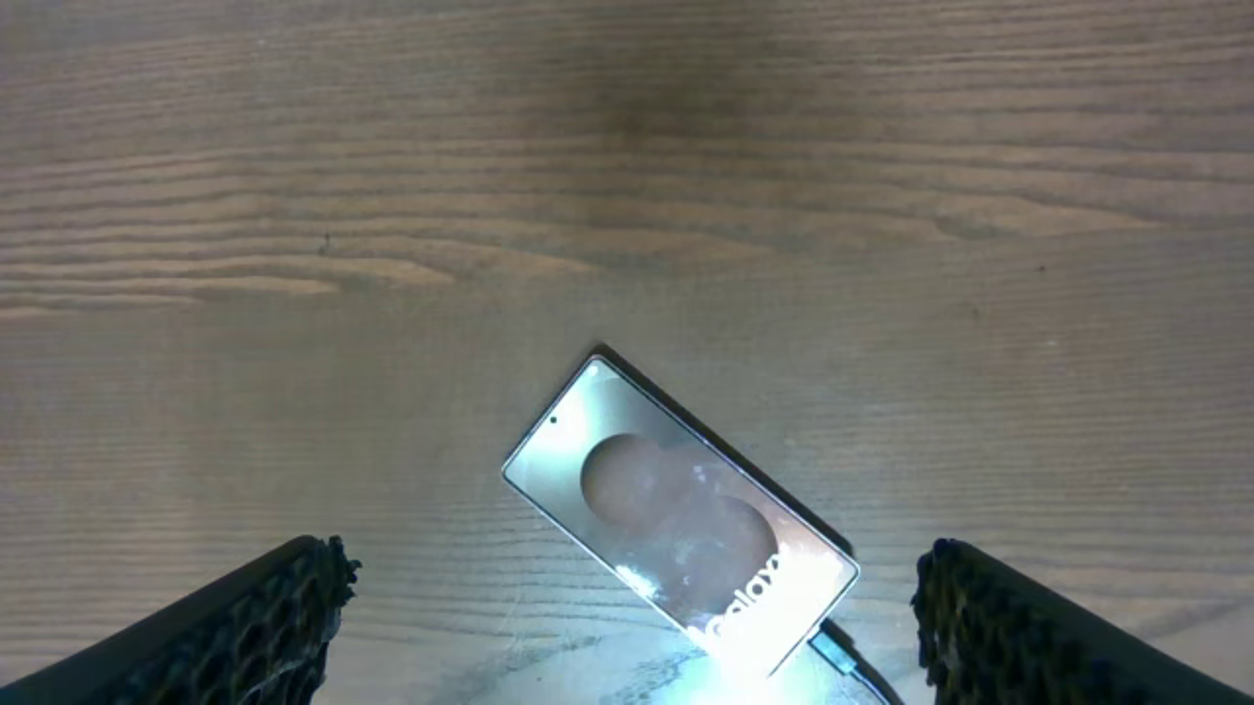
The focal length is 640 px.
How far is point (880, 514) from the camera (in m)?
0.304
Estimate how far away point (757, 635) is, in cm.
29.8
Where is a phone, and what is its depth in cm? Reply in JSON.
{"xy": [637, 482], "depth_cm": 30.3}
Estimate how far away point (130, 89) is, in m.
0.335
